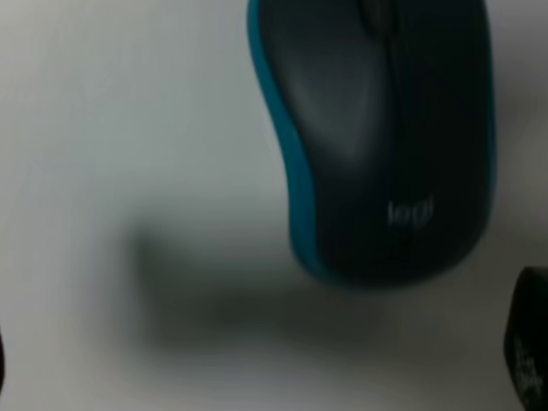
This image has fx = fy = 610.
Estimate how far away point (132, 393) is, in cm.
20.7
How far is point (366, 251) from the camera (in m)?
0.156
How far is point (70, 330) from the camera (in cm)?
19.9
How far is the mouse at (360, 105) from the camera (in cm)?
14.8
